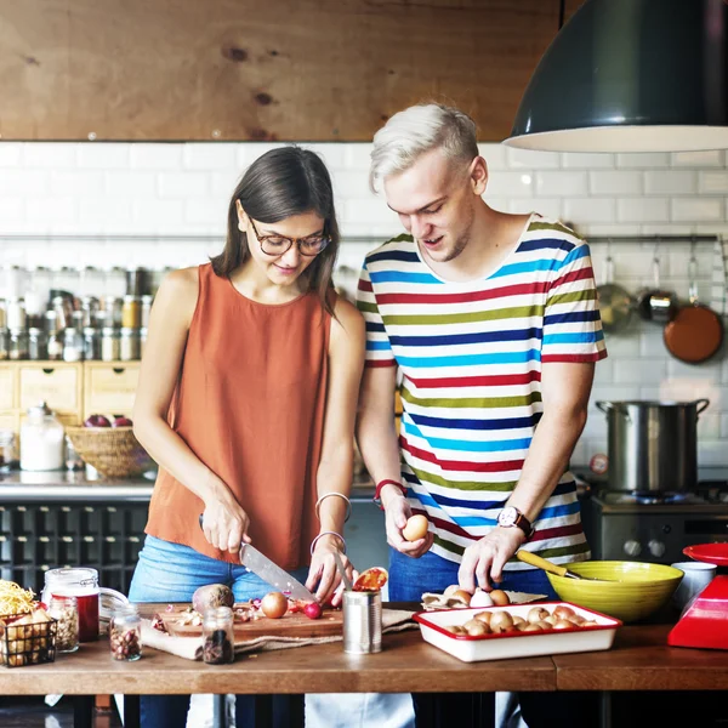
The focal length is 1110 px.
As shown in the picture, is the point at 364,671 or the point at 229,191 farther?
the point at 229,191

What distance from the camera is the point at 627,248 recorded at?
5.36 meters

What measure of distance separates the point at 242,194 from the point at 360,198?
259 centimetres

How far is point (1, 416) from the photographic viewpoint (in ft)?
17.2

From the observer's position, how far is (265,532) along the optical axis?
2750 millimetres

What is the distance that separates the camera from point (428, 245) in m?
2.73

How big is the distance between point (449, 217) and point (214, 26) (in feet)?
10.0

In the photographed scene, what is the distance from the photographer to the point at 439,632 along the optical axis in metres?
2.18

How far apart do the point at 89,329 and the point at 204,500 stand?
2.78 metres

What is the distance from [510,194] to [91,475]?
234 cm

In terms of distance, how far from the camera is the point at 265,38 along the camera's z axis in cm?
529

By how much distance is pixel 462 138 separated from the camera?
2.68 meters

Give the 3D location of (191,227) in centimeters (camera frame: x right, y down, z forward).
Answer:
(-83, -66, 533)

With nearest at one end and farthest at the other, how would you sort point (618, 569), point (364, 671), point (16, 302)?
point (364, 671) < point (618, 569) < point (16, 302)

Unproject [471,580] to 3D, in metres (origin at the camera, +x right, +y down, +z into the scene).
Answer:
(0.24, 0.49, 2.50)

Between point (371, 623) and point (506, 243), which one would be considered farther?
point (506, 243)

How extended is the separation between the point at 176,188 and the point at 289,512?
9.62 ft

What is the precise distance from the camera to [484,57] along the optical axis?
5312 mm

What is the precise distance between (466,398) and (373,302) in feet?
1.26

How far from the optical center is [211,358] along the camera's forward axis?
275 centimetres

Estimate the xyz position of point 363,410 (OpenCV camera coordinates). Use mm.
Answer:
(-2, 124, 2947)

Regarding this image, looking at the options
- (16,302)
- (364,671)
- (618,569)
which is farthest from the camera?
(16,302)

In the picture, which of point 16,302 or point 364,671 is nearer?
point 364,671
